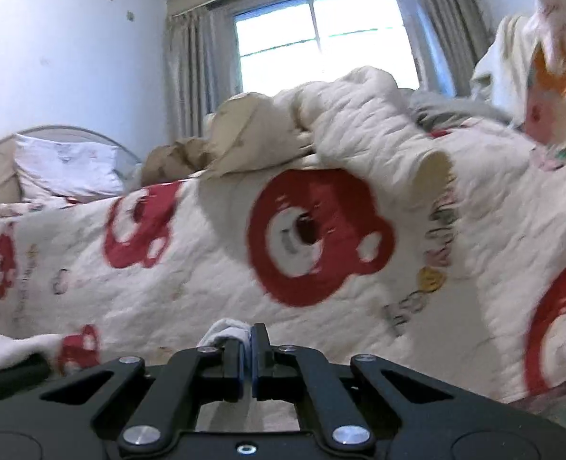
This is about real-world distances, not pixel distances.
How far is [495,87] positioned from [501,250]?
97.5 cm

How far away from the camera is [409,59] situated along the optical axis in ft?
7.257

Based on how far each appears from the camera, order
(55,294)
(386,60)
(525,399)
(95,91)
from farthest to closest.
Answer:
(386,60), (95,91), (55,294), (525,399)

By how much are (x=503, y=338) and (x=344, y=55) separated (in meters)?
2.437

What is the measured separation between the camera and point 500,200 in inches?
17.83

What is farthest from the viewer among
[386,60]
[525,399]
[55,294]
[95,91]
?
[386,60]

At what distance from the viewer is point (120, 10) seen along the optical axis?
2090 millimetres

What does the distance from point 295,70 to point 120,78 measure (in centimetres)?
128.9

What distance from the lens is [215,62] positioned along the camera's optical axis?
2622 mm

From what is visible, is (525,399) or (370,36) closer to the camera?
(525,399)

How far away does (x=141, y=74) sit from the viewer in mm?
2317

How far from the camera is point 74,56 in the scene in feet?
5.651

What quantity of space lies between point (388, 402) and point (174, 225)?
2.025 feet

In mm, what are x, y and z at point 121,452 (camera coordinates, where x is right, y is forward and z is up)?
(-27, 46, -38)

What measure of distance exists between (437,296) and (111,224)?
0.649m

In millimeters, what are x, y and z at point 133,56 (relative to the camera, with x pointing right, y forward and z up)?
(-1073, 2229, 1315)

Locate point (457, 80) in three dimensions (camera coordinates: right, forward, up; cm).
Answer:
(116.0, 196.0, 98.0)

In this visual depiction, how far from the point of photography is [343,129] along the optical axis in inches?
18.91

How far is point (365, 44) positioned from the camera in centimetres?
232.2

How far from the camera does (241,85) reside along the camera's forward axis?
104.35 inches

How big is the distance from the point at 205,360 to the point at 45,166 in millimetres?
1750

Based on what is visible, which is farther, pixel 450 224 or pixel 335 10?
pixel 335 10

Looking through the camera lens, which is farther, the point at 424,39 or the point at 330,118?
the point at 424,39
